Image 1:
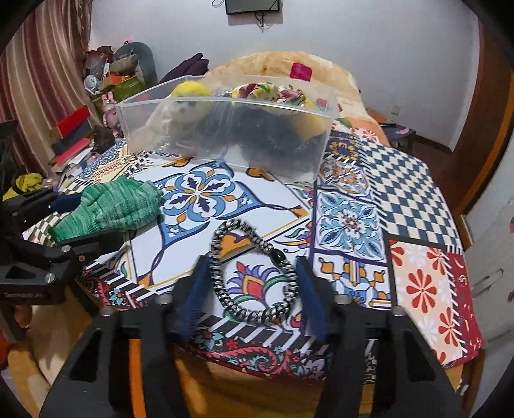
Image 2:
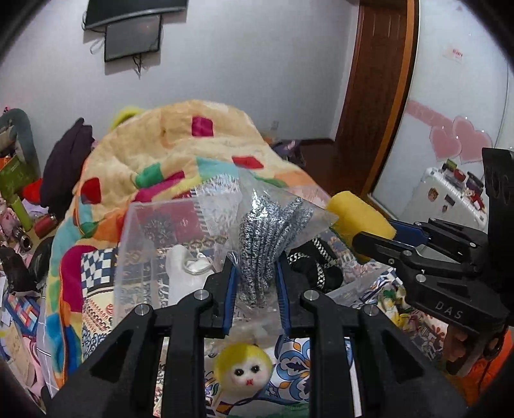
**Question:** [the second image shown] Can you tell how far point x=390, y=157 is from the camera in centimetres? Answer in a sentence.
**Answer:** Seen from the camera, point x=390, y=157 lies at a depth of 106.8 centimeters.

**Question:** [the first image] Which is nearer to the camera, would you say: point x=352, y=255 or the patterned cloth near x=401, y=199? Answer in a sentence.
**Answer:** Comparing how far point x=352, y=255 and the patterned cloth near x=401, y=199 are from the camera, the nearer is point x=352, y=255.

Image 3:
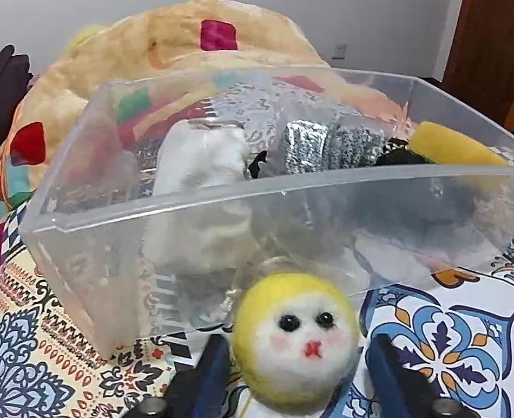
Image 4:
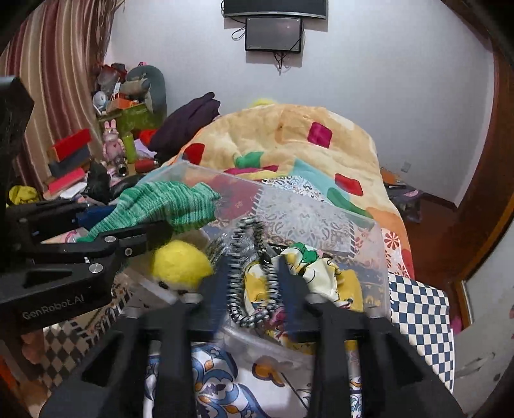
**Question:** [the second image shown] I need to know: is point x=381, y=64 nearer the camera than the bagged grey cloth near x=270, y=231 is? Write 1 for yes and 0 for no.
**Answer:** 0

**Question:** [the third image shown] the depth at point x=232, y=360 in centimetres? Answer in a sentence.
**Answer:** The distance between the camera and point x=232, y=360 comes out to 12.4 centimeters.

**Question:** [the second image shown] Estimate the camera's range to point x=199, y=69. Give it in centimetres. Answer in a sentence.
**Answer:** The camera is separated from point x=199, y=69 by 113.8 centimeters.

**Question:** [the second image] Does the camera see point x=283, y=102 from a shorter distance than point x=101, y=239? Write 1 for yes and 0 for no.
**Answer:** 0

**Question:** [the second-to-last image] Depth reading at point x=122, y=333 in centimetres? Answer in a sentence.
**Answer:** The picture puts point x=122, y=333 at a depth of 12.6 centimeters.

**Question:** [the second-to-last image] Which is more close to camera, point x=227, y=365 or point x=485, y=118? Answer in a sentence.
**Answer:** From the camera's viewpoint, the closer of point x=227, y=365 and point x=485, y=118 is point x=227, y=365.

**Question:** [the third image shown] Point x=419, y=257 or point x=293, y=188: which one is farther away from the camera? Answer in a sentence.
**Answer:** Comparing point x=419, y=257 with point x=293, y=188, the object at greater depth is point x=419, y=257.

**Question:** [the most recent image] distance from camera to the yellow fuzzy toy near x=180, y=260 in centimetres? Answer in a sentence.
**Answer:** From the lens, the yellow fuzzy toy near x=180, y=260 is about 11.6 centimeters away.

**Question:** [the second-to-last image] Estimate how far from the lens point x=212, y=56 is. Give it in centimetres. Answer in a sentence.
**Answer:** Point x=212, y=56 is at a depth of 61.6 centimeters.

